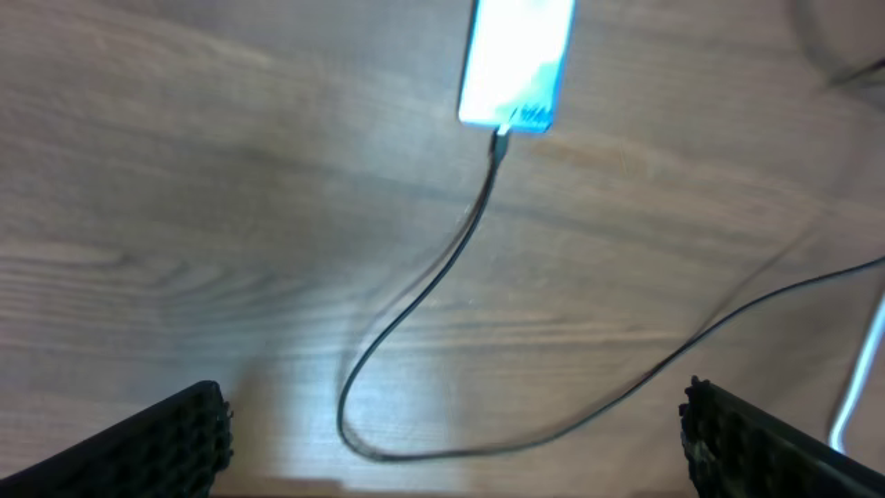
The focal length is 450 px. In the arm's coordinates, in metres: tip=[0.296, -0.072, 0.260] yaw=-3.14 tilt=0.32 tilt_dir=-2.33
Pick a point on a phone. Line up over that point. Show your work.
Phone: pixel (520, 26)
Going straight down, the gripper lands at: (365, 214)
Offset right in the picture ≈ 0.115 m
Offset up in the picture ≈ 0.141 m
Picture right, in the arm's axes = (cos(yaw), sin(yaw)) = (cos(-3.14), sin(-3.14)) = (-1.000, -0.002)
Picture up, in the arm's axes = (-sin(yaw), cos(yaw)) = (0.002, -1.000)
Move = offset right × picture right + offset up × picture up = 0.115 × (-1.000, -0.002) + 0.141 × (0.002, -1.000) = (-0.115, -0.141) m
New position = tip + move = (0.296, -0.072) + (-0.115, -0.141) = (0.181, -0.213) m
Length of the move = √((-0.115)² + (-0.141)²) = 0.182 m
Lined up before the move (within 0.02 m)? 0.182 ≥ 0.02, so no
